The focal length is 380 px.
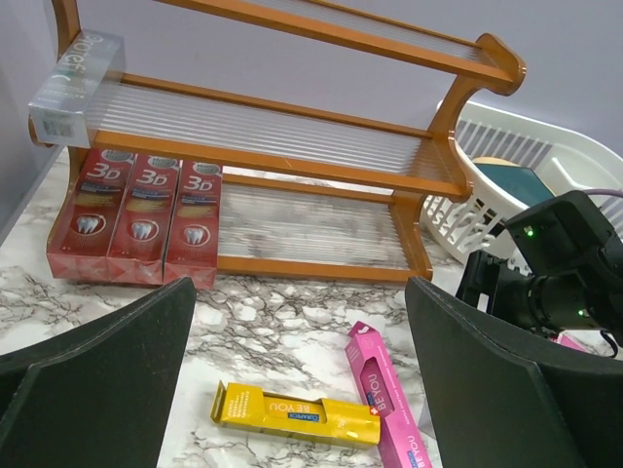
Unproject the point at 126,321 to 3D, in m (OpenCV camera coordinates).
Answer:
(-0.049, 0.021, 0.098)

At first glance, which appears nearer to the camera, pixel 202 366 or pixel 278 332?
pixel 202 366

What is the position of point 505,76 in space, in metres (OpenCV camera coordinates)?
(0.213, -0.180, 0.420)

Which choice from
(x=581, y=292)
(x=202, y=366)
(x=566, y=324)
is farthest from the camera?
(x=202, y=366)

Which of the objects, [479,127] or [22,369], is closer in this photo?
[22,369]

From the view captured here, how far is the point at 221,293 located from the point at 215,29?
1.332 ft

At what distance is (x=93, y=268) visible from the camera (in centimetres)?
40.2

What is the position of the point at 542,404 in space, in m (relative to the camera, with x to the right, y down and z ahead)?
(0.036, 0.026, 0.060)

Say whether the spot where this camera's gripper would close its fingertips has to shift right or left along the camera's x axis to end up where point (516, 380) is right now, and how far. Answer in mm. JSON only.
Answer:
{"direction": "right", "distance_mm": 42}

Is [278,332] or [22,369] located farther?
[278,332]

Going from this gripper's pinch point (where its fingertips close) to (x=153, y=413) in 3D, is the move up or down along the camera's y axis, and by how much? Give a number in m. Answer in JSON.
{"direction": "down", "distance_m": 0.033}

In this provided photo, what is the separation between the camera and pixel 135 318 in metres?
0.102

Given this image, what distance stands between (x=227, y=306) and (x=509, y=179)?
56.3cm

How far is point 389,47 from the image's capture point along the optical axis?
0.379 m

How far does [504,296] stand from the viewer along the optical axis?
0.416m

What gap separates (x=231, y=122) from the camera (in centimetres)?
46.4

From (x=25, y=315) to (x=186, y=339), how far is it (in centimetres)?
36.5

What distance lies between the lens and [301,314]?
491mm

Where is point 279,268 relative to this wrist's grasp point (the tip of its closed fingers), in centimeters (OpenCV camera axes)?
(-3.9, 2.0, 35.1)

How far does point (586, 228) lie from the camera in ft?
1.051

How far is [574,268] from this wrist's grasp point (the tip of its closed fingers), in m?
0.297

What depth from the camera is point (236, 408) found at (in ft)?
1.186

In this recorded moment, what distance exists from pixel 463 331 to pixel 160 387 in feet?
0.299

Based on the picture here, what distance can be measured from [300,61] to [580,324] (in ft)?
1.764

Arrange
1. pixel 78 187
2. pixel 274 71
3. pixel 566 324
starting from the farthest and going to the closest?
pixel 274 71 → pixel 78 187 → pixel 566 324

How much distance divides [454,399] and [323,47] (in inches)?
24.57

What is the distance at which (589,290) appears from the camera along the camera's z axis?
0.325m
